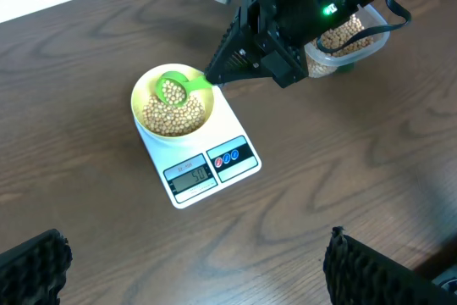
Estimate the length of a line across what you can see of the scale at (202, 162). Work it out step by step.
True span ~ 15.0 cm
Opposite edges: (154, 163), (238, 122)
Apparent span = sqrt((238 - 154)**2 + (163 - 122)**2) = 93 px
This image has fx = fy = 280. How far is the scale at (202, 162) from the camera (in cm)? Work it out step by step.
Distance from the camera = focal length * true span / apparent span = 280 * 15.0 / 93 = 45.2 cm
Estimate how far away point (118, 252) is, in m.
0.389
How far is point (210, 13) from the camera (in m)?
0.556
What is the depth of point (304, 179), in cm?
44.2
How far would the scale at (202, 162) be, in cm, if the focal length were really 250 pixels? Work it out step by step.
Distance from the camera = focal length * true span / apparent span = 250 * 15.0 / 93 = 40.3 cm
